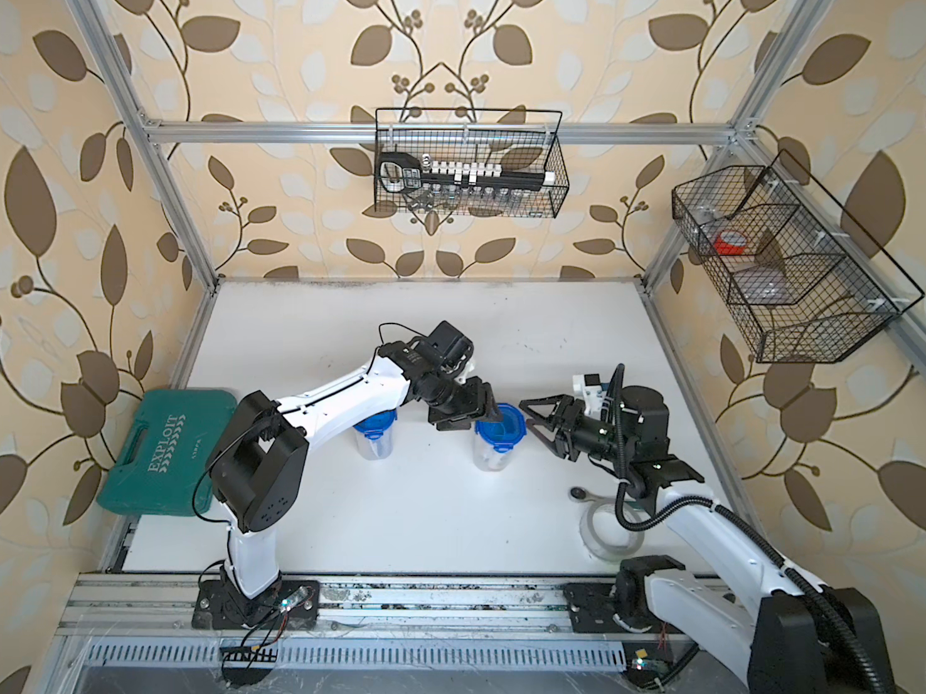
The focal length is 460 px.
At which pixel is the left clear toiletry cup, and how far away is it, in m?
(373, 449), 0.876 m
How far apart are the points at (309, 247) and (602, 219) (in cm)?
72.4
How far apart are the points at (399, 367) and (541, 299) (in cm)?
68.6
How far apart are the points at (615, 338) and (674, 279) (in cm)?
24.8
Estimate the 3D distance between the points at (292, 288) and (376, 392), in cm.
72.2
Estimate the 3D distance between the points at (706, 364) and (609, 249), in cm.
35.4
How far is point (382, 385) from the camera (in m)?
0.581
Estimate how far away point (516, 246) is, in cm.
117.4
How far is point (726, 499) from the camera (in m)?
0.869
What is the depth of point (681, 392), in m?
1.018
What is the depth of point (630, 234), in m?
1.136
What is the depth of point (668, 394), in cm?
100.8
